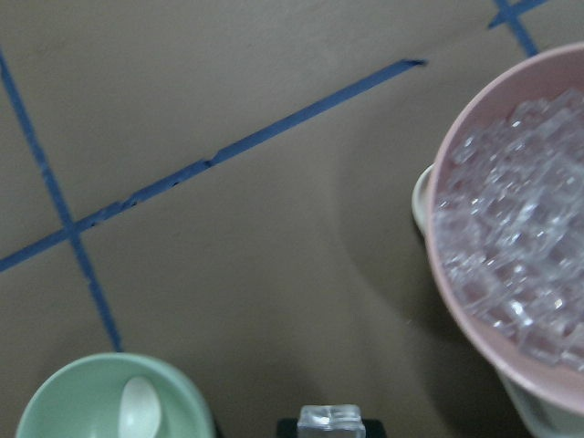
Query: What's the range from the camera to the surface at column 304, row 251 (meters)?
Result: It's about 0.326 m away.
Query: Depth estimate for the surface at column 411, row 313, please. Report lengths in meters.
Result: Around 0.313 m.
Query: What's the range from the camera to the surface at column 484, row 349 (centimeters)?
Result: The depth is 21.5 cm.
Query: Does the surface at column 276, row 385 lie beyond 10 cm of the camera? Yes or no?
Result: yes
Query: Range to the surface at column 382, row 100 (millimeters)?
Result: I'd estimate 332 mm.
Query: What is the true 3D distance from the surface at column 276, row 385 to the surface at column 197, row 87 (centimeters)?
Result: Close to 24.6 cm.
